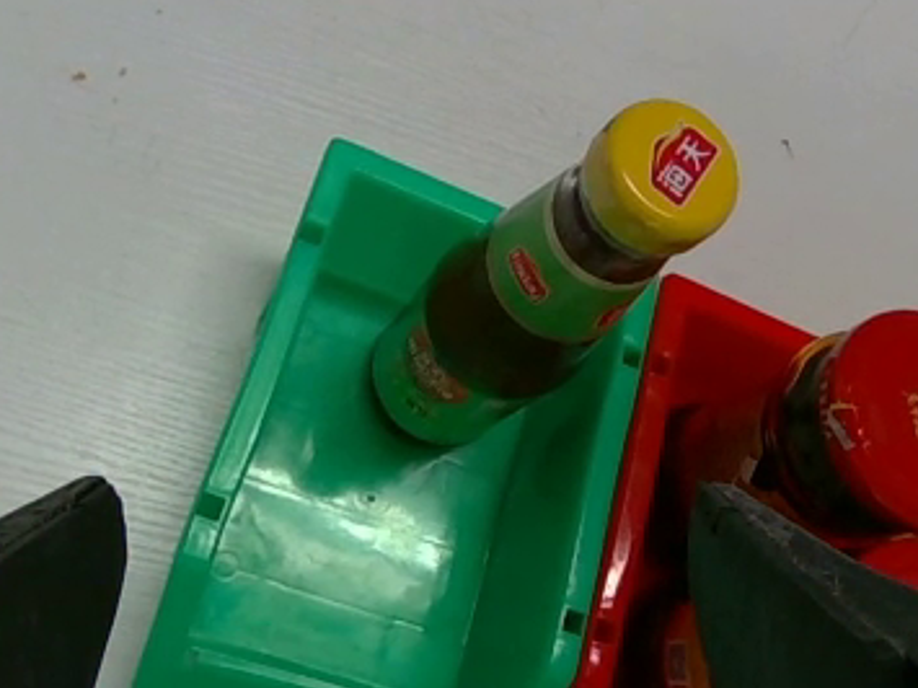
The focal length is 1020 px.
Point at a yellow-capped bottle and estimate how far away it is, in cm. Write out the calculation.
Pixel: (523, 298)
Edges: (499, 218), (607, 326)
Size in the image = √((607 − 499)² + (326 − 218)²) = 153 px
Real size ≈ 3.9 cm
Distance = focal length × real size ÷ size in the image = 1020 × 3.9 ÷ 153 = 26.0 cm
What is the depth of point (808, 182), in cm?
47.8
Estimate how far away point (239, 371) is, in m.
0.374
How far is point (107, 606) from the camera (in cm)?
14.3
